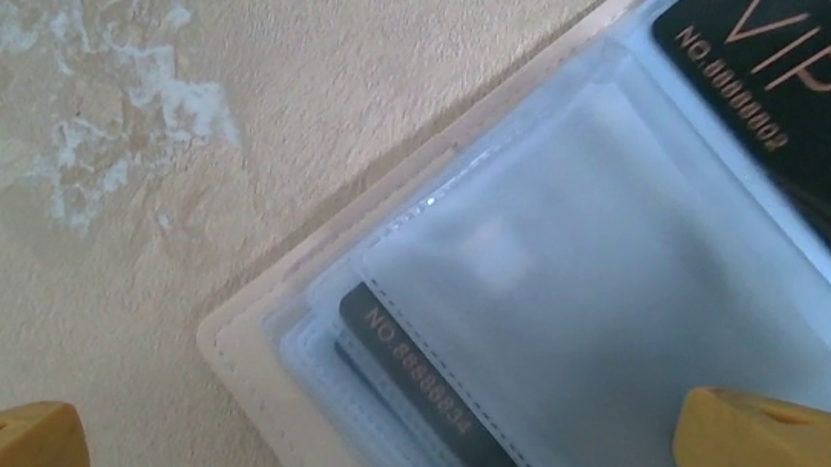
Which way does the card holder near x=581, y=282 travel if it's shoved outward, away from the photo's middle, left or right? Right.
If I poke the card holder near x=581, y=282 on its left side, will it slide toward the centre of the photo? No.
